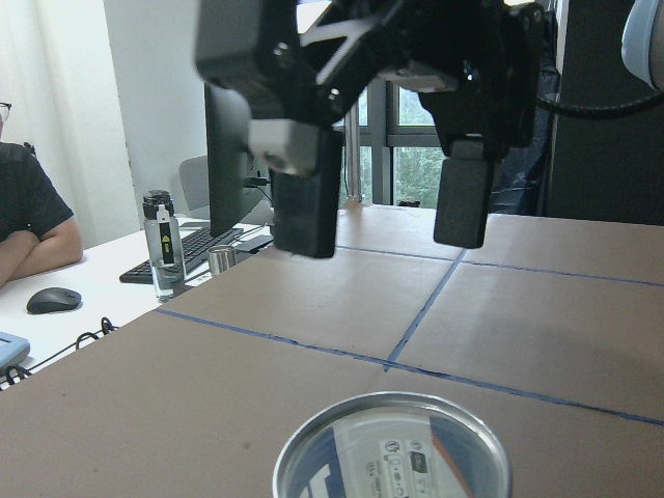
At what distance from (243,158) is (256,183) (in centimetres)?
10.7

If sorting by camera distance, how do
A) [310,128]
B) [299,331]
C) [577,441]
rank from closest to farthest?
[310,128]
[577,441]
[299,331]

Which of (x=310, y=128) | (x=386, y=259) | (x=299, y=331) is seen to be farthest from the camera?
(x=386, y=259)

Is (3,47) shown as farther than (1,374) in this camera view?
Yes

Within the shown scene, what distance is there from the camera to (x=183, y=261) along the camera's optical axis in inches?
41.34

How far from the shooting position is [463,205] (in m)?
0.22

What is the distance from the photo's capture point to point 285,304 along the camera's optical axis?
2.570 feet

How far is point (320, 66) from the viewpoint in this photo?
149 millimetres

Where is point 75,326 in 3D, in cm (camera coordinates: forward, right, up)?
(94.8, -50.6, -14.9)

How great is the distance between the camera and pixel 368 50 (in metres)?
0.14

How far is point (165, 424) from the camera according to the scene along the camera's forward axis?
506 millimetres

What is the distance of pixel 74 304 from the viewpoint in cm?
102.9

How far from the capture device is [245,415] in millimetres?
517

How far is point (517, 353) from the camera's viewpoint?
2.028 feet

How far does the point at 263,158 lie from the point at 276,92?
0.072 feet

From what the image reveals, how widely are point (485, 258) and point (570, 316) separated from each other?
0.876 ft

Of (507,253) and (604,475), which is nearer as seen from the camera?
(604,475)

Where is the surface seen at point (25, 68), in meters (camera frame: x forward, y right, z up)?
(2.150, -1.376, 0.818)

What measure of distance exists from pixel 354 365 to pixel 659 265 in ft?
2.19

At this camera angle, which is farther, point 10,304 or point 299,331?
point 10,304

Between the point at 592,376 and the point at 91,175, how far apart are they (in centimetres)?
235.8

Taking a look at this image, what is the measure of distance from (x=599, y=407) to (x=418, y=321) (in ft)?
0.87

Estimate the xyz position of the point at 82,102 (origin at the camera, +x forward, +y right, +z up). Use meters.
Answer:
(2.224, -1.155, 0.689)
